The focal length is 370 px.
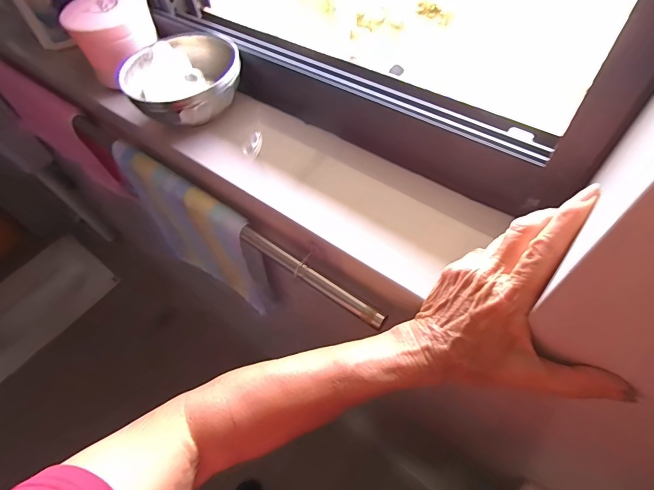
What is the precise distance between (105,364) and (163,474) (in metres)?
1.773

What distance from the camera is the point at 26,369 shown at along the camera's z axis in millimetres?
1523

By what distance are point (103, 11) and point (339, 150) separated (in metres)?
0.350

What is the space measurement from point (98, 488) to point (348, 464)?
106.2cm

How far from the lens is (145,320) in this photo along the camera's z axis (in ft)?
5.699

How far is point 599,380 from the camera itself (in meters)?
0.221

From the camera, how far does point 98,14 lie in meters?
0.455

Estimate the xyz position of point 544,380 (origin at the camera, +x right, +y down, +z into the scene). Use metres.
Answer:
(0.138, 0.086, 0.234)

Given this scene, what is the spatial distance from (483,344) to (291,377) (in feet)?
0.455

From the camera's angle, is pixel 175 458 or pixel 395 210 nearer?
pixel 175 458

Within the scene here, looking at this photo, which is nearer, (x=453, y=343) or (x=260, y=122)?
(x=453, y=343)

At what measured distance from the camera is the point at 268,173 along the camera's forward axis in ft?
1.766

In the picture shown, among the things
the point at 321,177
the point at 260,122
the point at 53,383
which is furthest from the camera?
the point at 53,383

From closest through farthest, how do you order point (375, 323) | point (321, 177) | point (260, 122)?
point (375, 323), point (260, 122), point (321, 177)

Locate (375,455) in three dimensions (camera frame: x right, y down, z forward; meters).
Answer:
(0.144, 0.624, 1.097)

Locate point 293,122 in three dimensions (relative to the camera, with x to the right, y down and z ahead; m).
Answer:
(-0.047, -0.172, 0.520)

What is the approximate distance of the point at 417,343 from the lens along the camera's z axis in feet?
0.899

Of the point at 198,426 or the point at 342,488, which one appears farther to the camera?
the point at 342,488

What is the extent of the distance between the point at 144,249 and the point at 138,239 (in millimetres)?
77

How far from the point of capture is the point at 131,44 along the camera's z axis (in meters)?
0.467

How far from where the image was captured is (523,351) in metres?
0.239

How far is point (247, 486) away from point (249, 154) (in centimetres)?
107.0

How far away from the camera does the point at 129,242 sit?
175.7cm
